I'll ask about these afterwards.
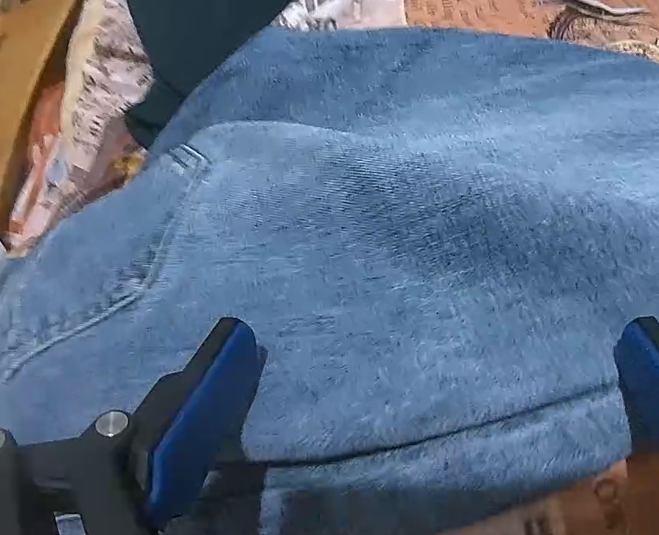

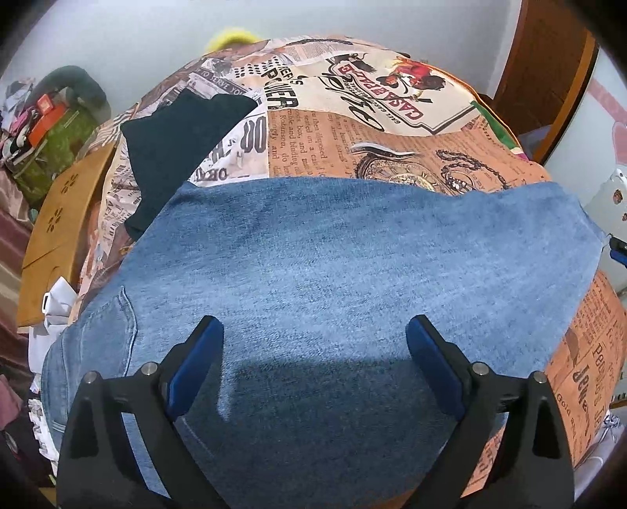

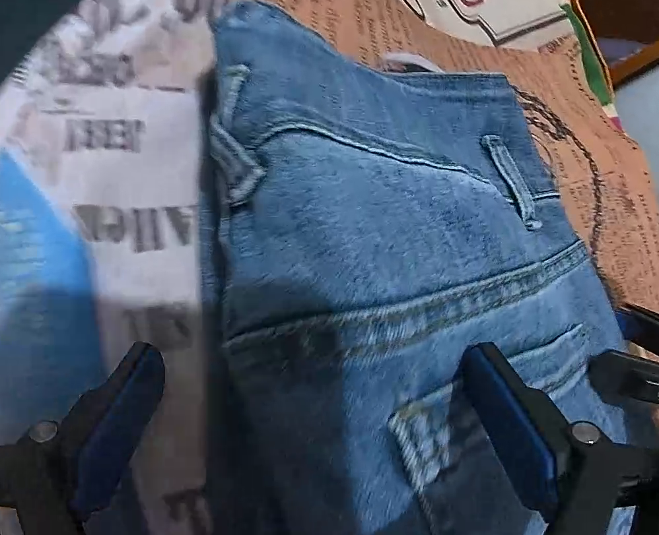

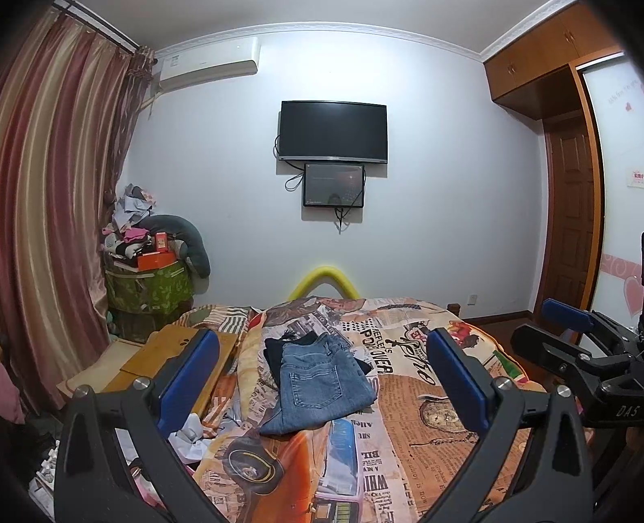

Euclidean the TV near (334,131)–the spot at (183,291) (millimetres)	1528
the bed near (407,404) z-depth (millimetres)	484
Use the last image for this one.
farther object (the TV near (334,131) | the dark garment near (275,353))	TV
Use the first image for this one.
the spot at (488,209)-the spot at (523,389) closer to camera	spot at (523,389)
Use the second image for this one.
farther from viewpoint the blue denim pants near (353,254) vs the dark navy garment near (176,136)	dark navy garment
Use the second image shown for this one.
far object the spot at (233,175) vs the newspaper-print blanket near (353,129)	newspaper-print blanket near (353,129)
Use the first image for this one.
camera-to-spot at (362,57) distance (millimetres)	223
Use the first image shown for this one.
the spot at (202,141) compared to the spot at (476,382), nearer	spot at (476,382)
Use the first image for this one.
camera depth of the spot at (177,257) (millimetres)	181
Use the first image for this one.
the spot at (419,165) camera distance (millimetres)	156
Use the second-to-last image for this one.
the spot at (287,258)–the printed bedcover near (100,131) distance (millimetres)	91
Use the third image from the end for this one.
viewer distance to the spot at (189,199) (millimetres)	180
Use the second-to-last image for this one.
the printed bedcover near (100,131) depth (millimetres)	126
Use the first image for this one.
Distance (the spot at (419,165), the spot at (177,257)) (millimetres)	98
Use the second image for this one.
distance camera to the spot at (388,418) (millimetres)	88
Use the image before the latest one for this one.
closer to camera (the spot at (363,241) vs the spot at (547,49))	spot at (363,241)
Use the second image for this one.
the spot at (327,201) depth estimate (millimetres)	185
